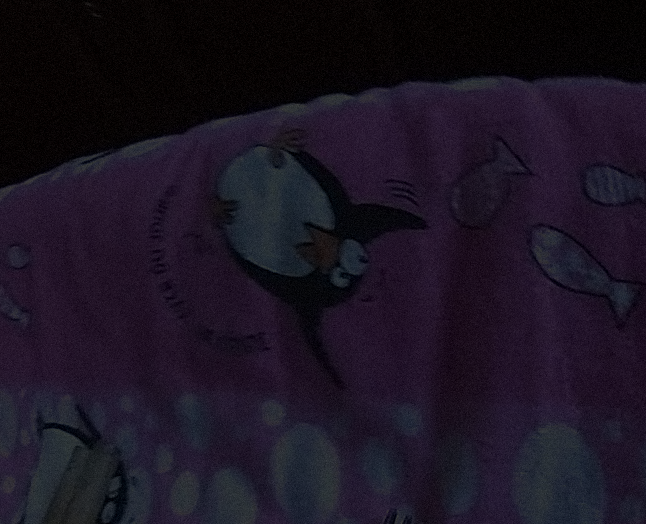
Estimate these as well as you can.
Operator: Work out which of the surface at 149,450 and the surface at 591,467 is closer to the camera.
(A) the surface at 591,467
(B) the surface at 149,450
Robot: A
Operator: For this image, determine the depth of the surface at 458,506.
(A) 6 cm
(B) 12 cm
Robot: B
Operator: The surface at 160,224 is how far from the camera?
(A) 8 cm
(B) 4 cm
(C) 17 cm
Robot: C
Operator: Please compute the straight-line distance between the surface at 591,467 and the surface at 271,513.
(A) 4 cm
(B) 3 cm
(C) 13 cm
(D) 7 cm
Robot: D
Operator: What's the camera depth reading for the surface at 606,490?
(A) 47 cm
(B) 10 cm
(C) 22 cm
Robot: B
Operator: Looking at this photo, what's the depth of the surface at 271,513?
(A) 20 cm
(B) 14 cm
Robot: B
